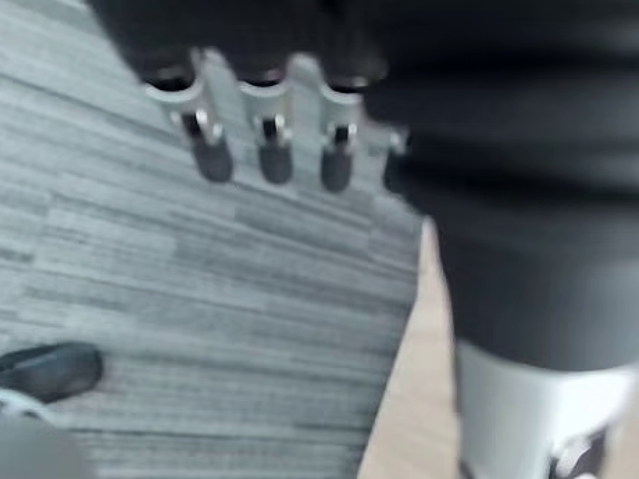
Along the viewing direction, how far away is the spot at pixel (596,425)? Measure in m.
roughly 0.054 meters
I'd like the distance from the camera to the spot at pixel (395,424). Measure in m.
roughly 0.689 meters
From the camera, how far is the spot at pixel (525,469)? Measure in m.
roughly 0.060 meters
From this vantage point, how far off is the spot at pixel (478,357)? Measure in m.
roughly 0.059 meters
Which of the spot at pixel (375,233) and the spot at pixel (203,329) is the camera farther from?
the spot at pixel (375,233)
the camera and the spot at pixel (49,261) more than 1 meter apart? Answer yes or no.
no
